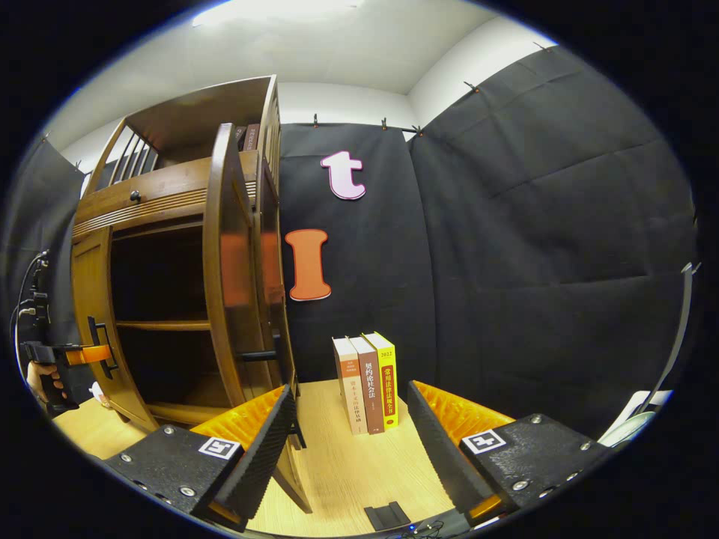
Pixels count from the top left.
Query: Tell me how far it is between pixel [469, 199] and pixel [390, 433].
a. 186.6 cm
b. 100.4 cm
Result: b
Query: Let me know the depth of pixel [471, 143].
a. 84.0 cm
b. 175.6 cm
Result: a
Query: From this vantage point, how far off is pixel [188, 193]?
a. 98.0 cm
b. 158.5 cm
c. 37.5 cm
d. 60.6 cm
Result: c
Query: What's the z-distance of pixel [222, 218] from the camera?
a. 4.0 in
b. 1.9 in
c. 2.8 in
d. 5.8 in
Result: d
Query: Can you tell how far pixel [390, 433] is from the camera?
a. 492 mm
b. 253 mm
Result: a
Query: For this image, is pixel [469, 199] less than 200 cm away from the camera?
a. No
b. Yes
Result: b
